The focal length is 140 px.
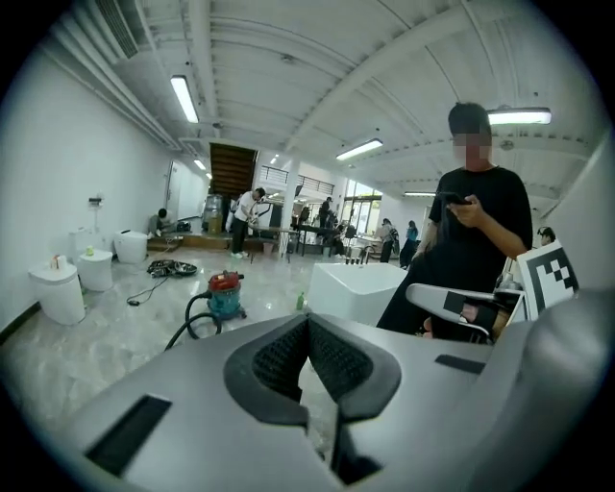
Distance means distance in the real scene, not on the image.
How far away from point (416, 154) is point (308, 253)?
3.537 metres

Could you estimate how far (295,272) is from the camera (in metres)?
2.747

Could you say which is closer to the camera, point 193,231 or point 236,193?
point 193,231

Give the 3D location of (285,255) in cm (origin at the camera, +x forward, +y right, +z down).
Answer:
(369.2, -55.1, 24.2)

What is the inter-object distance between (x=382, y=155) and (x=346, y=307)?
3.370 metres

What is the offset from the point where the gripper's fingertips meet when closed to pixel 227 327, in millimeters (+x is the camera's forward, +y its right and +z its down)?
(1045, -753, 707)

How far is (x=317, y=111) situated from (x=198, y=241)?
348.5 cm

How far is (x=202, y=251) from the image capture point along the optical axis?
278.5 centimetres

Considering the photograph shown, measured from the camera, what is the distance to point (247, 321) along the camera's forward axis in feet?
4.254

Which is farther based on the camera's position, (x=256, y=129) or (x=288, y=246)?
(x=288, y=246)

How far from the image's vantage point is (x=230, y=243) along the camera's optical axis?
128.26 inches

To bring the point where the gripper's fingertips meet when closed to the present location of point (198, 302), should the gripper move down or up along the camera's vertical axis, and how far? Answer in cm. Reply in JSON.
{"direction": "down", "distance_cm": 57.2}

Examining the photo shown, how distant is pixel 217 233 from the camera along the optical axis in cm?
338.7

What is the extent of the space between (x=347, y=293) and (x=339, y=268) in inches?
20.88

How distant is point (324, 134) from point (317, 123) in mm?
338

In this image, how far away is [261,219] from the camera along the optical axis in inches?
150.04

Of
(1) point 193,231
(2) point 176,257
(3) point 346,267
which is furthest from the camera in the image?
(1) point 193,231

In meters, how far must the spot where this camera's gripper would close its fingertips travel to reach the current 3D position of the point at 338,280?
1.266

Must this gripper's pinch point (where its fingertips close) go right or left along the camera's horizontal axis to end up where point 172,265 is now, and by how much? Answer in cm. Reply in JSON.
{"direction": "left", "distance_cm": 195.4}

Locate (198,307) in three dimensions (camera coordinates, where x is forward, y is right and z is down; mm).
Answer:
(1262, -1149, 649)

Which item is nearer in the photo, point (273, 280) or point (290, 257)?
point (273, 280)

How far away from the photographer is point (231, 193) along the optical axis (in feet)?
12.961

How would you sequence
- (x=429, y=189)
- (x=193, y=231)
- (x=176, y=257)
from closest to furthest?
1. (x=176, y=257)
2. (x=193, y=231)
3. (x=429, y=189)

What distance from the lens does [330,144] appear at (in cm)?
282.7

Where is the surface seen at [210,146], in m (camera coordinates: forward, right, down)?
(2.773, -2.358, -2.431)

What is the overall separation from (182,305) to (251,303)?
78.2 centimetres

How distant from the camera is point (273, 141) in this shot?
298.7 cm
